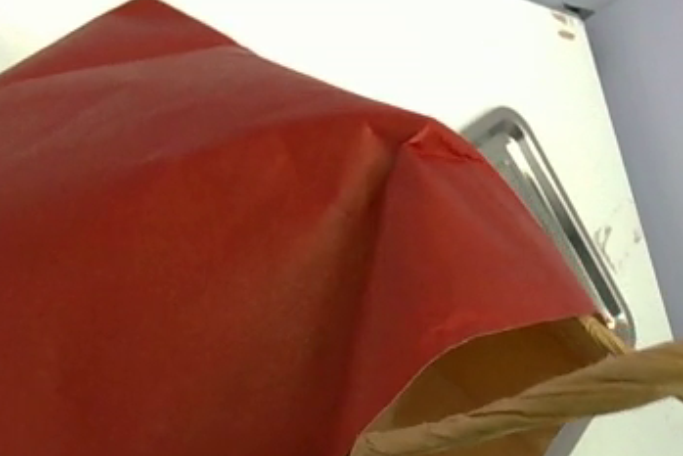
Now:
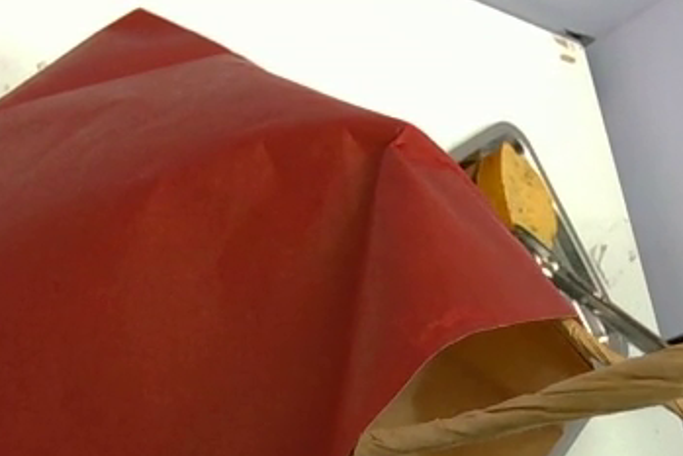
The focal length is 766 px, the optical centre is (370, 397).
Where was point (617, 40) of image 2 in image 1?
[616, 12]
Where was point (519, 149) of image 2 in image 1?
[519, 134]
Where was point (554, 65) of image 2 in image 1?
[552, 42]
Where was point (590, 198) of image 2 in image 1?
[592, 180]
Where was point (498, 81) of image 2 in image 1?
[495, 63]
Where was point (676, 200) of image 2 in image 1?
[680, 178]
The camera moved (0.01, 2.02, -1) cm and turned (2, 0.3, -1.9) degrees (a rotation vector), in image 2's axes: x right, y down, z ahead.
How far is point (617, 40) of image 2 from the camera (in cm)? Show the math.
In image 1: (616, 12)
Lens distortion: small
With the camera's turn undone = (616, 12) rotated by (-2, -0.3, 1.9) degrees = (620, 54)
Shift in y = 54 - 40 = 14 px
Pixels from centre = 54 - 397 = -343 px
Depth = (focal length * move down - pixels from centre * move ahead) / shift = (766 * 2.02 - (-343) * (-1)) / 14 = (1547.32 - 343) / 14 = 1204.32 / 14 = 86.0 cm
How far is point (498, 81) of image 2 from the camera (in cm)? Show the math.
In image 1: (495, 63)
Lens distortion: small
With the camera's turn undone = (495, 63) rotated by (-2, -0.3, 1.9) degrees = (500, 99)
Shift in y = 99 - 81 = 18 px
Pixels from centre = 99 - 397 = -298 px
Depth = (focal length * move down - pixels from centre * move ahead) / shift = (766 * 2.02 - (-298) * (-1)) / 18 = (1547.32 - 298) / 18 = 1249.32 / 18 = 69.4 cm
